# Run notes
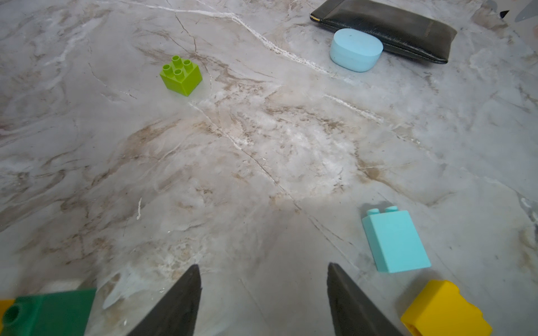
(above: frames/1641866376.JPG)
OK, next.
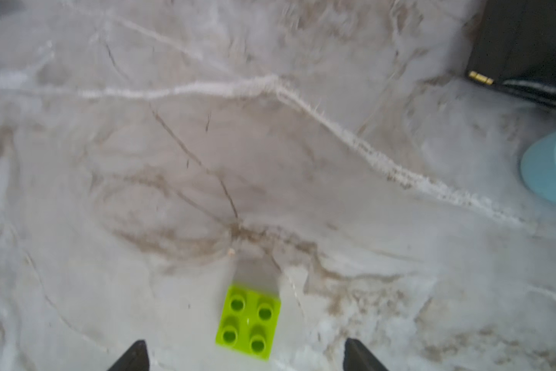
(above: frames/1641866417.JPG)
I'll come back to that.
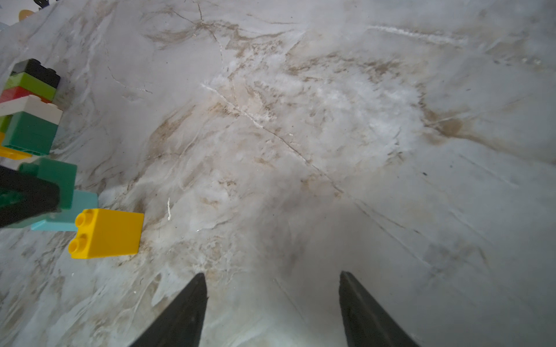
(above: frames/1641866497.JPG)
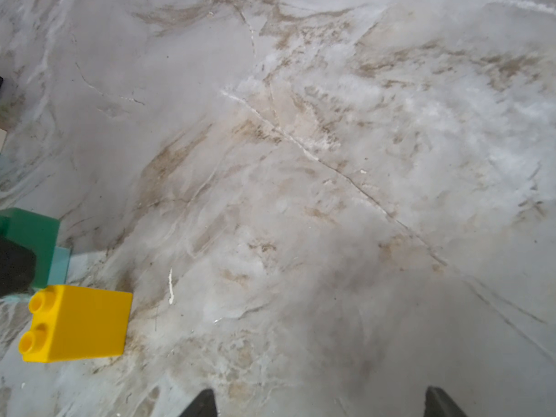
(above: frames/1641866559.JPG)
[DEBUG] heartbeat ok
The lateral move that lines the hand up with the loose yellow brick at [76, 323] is 12cm left.
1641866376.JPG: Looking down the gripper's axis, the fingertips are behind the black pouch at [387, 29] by 22cm.
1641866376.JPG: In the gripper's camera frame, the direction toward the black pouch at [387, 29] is up.
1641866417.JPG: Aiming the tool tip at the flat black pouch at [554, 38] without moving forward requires 18cm right and 10cm up.
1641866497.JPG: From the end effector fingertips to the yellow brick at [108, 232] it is 13cm.
